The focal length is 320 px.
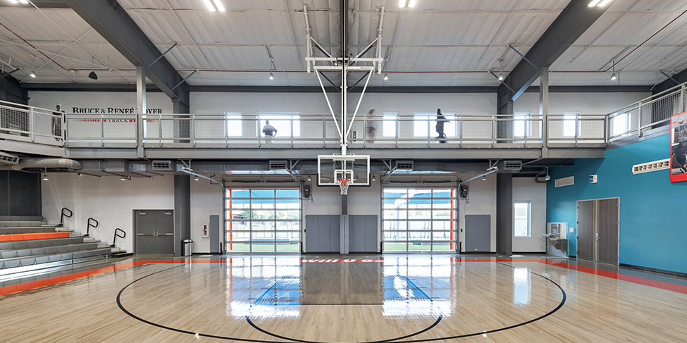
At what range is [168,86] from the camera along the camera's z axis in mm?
13097

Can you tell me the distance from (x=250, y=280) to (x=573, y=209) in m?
13.1

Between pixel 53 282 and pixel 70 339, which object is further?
pixel 53 282

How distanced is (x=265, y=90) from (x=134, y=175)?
21.7ft

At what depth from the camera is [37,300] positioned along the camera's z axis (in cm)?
706

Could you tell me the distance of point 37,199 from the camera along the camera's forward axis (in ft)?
47.7

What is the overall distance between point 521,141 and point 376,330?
10108mm

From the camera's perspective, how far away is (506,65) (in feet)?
43.1

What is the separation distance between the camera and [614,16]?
385 inches

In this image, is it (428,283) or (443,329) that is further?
(428,283)

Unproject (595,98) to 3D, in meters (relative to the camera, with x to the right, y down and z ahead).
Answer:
(11.75, -3.37, 14.65)

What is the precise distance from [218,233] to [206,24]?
926 centimetres

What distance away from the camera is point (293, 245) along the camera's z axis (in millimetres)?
15420

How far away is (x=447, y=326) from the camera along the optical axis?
5.28 meters

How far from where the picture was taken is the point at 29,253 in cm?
1115

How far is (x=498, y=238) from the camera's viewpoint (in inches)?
591

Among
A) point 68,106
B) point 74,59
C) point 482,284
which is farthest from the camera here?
point 68,106

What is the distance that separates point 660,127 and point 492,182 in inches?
257

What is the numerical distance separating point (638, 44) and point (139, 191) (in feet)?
70.0

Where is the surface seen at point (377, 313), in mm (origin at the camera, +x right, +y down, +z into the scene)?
(646, 2701, 6002)

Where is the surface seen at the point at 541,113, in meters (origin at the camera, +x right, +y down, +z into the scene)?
(7.60, -2.21, 12.08)

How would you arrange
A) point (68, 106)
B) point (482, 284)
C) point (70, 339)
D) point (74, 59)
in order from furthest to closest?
1. point (68, 106)
2. point (74, 59)
3. point (482, 284)
4. point (70, 339)

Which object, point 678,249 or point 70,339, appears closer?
point 70,339
